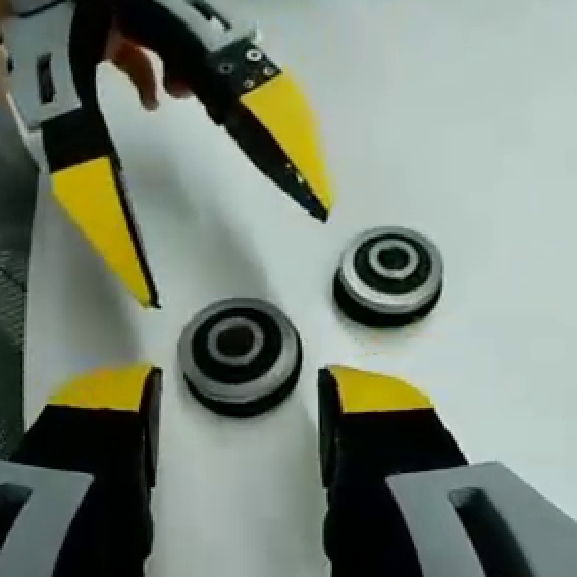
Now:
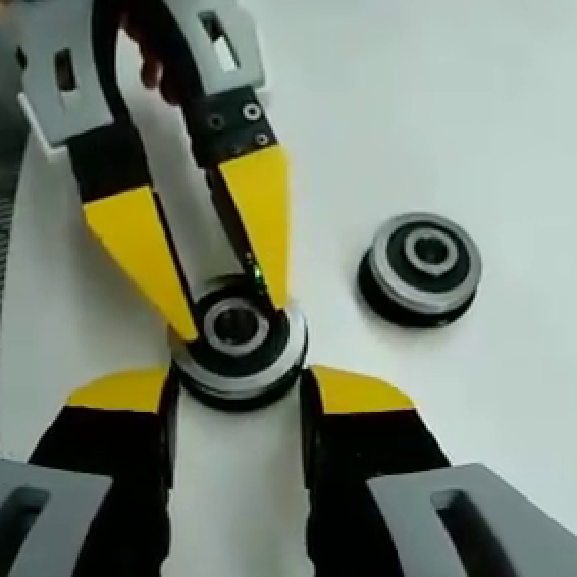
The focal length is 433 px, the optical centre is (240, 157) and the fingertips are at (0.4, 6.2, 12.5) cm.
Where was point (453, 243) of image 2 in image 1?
[415, 250]
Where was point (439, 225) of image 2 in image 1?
[401, 235]
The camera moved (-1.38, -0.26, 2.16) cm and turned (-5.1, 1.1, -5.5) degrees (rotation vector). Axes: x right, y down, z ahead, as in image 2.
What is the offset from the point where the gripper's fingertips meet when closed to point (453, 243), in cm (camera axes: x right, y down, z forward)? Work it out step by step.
Match in image 1: (415, 250)
Lens distortion: too large to triangulate
Depth ≈ 13.9 cm
Right of the camera ≈ 7.6 cm
Down from the camera ≈ 3.1 cm
Offset = (right, down, depth) − fingertips = (7.6, 3.1, 13.9) − (0.4, 6.2, 12.5) = (7.2, -3.1, 1.4) cm
Is that point where the fingertips would close? no
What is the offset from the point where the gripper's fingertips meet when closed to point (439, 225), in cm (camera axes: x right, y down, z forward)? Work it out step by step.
Match in image 1: (401, 235)
Lens distortion: too large to triangulate
Depth ≈ 14.6 cm
Right of the camera ≈ 7.3 cm
Down from the camera ≈ 2.5 cm
Offset = (right, down, depth) − fingertips = (7.3, 2.5, 14.6) − (0.4, 6.2, 12.5) = (6.9, -3.7, 2.1) cm
Is that point where the fingertips would close? no
